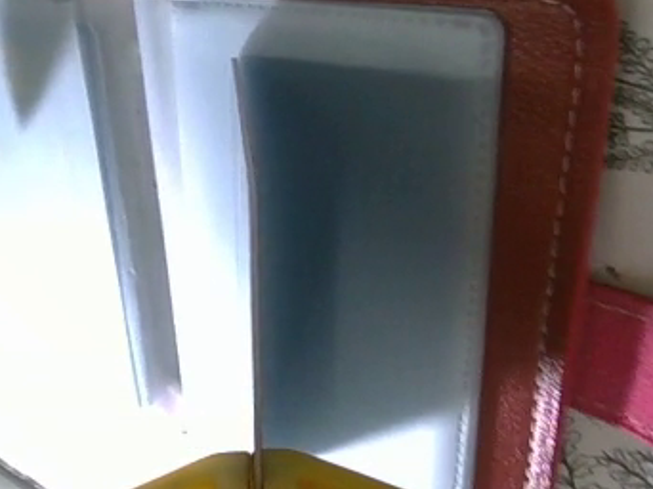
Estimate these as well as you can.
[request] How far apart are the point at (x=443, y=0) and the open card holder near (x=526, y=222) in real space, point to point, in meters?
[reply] 0.031 meters
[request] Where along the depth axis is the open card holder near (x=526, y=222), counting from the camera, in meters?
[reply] 0.103 meters
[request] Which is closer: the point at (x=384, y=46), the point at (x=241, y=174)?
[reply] The point at (x=384, y=46)
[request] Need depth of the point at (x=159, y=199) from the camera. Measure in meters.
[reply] 0.140 meters
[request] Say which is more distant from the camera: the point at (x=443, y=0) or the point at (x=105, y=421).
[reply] The point at (x=105, y=421)
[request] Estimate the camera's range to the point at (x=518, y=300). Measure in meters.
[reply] 0.108 meters
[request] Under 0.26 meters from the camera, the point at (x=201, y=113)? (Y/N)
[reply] Y
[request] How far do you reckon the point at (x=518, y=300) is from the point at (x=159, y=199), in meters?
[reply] 0.069 meters
